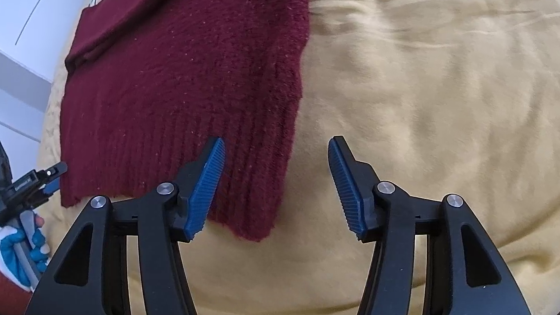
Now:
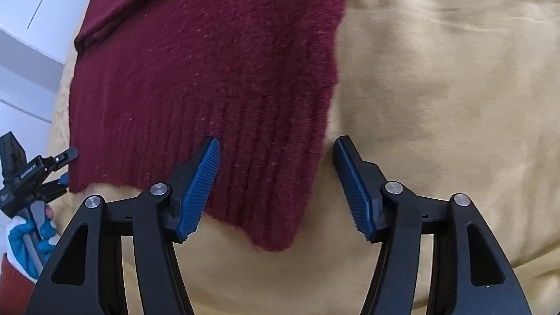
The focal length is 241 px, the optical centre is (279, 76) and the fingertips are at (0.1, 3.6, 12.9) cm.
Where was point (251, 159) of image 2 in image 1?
[233, 164]
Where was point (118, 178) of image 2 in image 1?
[113, 188]
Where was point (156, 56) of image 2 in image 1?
[147, 77]
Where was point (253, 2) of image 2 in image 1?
[233, 30]
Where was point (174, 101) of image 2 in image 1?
[165, 117]
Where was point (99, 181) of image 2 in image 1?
[94, 192]
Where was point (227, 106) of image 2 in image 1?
[212, 120]
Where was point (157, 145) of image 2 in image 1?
[150, 157]
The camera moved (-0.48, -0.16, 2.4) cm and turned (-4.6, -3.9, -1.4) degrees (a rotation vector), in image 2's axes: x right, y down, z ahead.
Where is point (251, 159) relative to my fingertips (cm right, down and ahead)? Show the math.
Same point in image 1: (233, 164)
Lens distortion: too large to triangulate
Depth ≈ 11.8 cm
Right of the camera ≈ -1.4 cm
Down from the camera ≈ 4.3 cm
Offset = (right, down, depth) - fingertips = (-1.4, 4.3, 11.8) - (0.1, 3.6, 12.9) = (-1.5, 0.7, -1.1) cm
Between the fingers? yes
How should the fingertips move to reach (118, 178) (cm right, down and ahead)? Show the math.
Same point in image 1: (113, 188)
Lens distortion: too large to triangulate
Depth ≈ 17.5 cm
Right of the camera ≈ -15.2 cm
Down from the camera ≈ 9.6 cm
Offset = (right, down, depth) - fingertips = (-15.2, 9.6, 17.5) - (0.1, 3.6, 12.9) = (-15.3, 6.0, 4.6) cm
Between the fingers? no
